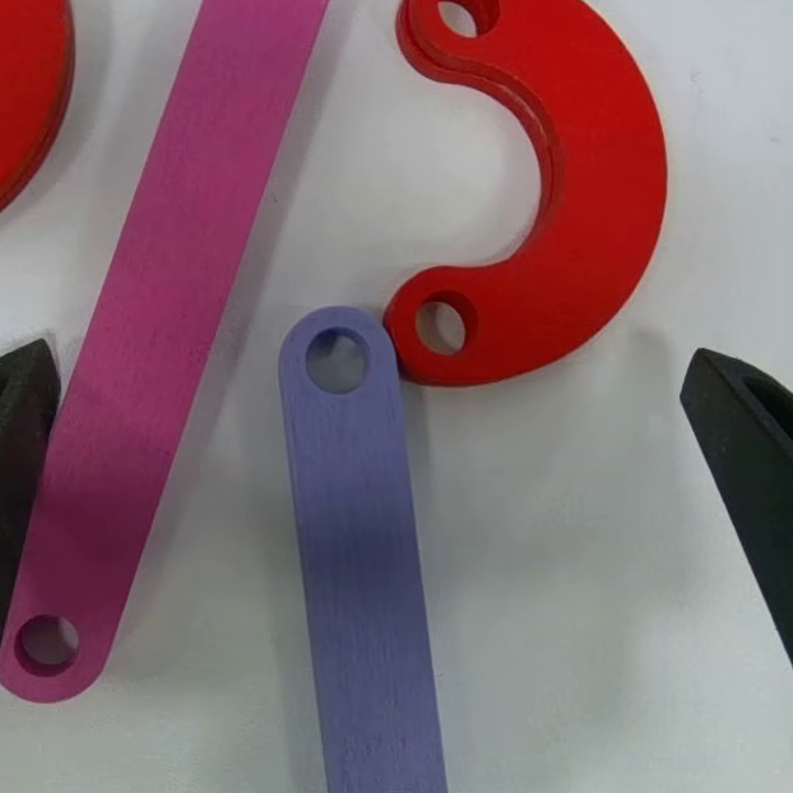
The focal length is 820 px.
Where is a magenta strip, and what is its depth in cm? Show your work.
Pixel: (168, 278)
Endpoints: (99, 300), (215, 339)
Apparent span = sqrt((215 - 99)^2 + (339 - 300)^2) = 122 px
Physical span: about 1.8 cm
Depth = focal length * physical span / apparent span = 820 * 1.8 / 122 = 12.1 cm
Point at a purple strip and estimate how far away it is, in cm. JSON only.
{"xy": [358, 571], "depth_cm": 12.4}
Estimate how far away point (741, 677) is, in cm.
13.9
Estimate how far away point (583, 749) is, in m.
0.135
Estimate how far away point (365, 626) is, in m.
0.124
